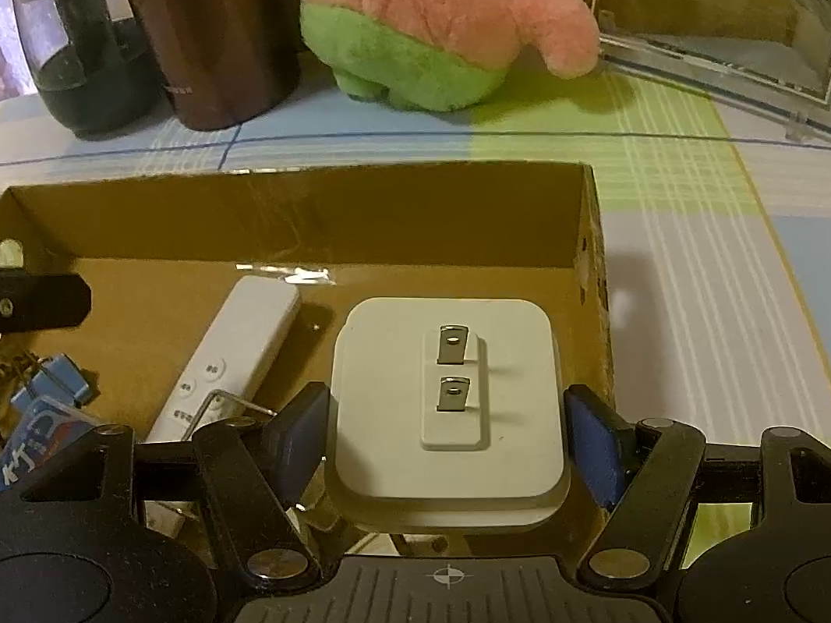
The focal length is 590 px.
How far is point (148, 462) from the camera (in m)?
0.081
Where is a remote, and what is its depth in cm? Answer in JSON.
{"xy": [235, 355], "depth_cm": 23.9}
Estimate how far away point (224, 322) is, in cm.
25.4
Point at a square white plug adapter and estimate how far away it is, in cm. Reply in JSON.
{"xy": [447, 436], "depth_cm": 11.4}
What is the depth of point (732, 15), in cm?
34.1
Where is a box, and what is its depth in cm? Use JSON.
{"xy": [160, 249], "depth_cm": 30.4}
